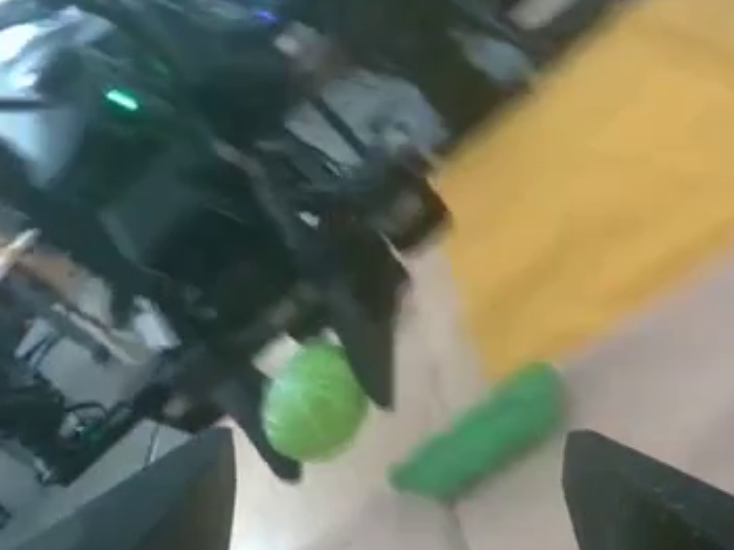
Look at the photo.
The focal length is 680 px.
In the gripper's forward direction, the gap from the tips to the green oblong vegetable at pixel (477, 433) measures 7.4 in.
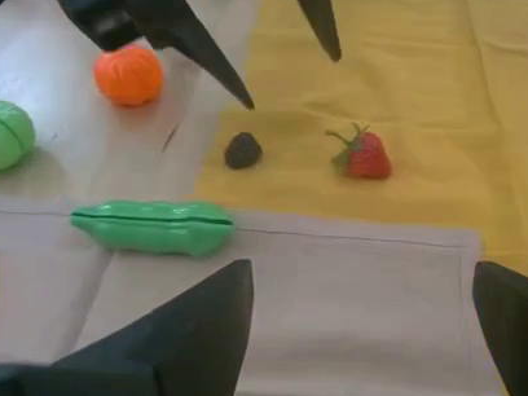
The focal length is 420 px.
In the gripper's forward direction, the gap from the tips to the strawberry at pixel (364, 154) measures 7.4 in.
